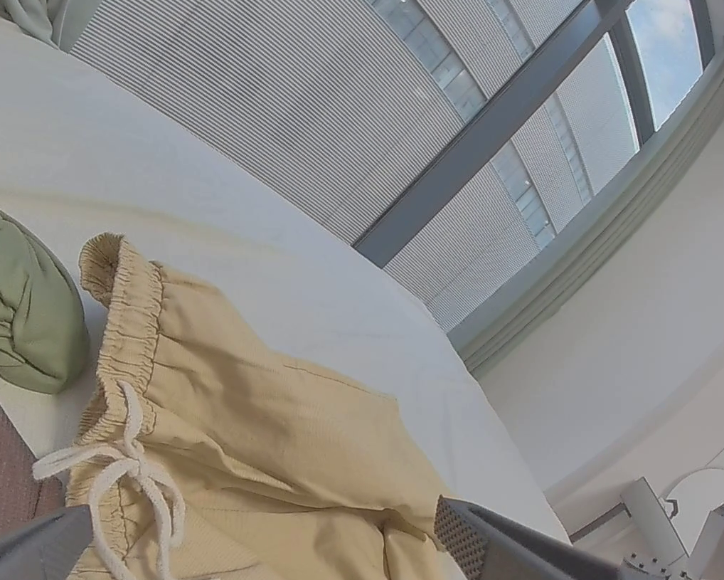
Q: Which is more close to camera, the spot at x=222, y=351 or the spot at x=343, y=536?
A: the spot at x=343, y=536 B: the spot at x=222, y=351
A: B
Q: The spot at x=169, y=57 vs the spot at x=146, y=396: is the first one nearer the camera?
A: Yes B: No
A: B
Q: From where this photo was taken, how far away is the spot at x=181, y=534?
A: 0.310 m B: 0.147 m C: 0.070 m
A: B
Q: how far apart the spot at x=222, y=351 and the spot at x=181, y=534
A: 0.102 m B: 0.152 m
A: A
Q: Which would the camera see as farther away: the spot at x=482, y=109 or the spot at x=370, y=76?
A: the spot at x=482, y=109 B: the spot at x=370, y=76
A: A
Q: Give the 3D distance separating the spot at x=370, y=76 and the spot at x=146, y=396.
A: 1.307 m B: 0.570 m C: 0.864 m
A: A
